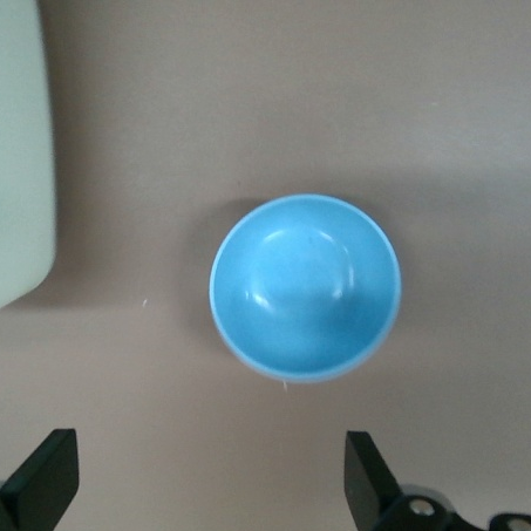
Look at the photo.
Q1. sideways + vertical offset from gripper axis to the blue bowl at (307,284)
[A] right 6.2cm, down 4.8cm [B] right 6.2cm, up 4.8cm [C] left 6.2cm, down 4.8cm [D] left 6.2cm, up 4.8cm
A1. B

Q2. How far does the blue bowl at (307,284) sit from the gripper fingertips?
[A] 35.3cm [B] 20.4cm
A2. B

